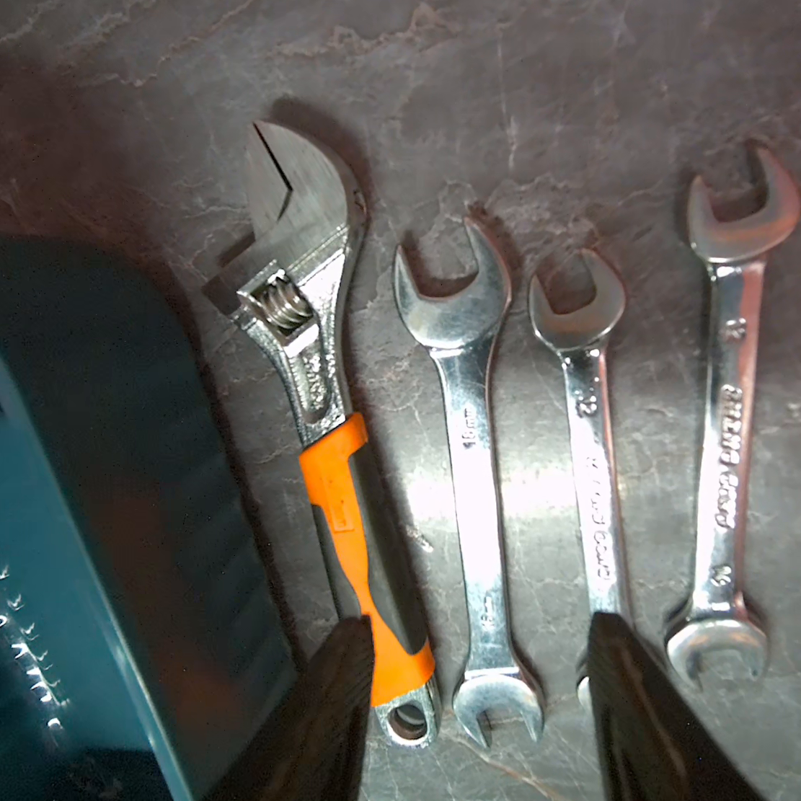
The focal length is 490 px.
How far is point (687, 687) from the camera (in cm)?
16.4
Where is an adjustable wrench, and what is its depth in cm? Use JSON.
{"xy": [282, 292], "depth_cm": 14.5}
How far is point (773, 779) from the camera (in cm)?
16.7
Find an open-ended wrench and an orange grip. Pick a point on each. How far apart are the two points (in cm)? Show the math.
Open-ended wrench: at (710, 625), depth ≈ 15.4 cm
Orange grip: at (369, 550), depth ≈ 15.9 cm
Gap in the image plane ≈ 11.1 cm
Depth gap = 15.9 − 15.4 = 0.5 cm
Distance = √(gap in the image plane² + depth gap²) = √(11.1² + 0.5²) = 11.1 cm
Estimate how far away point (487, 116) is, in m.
0.133
